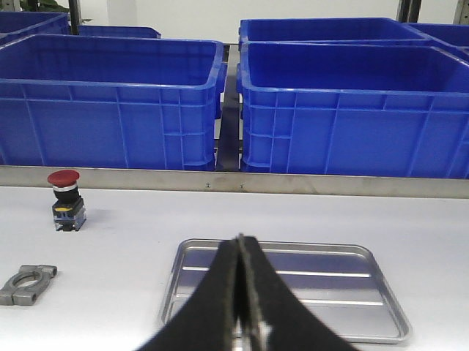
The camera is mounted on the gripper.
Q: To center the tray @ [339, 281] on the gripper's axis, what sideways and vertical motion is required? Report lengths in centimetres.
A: right by 11.3 centimetres; down by 18.7 centimetres
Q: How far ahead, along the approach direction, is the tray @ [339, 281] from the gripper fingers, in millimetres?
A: 232 millimetres
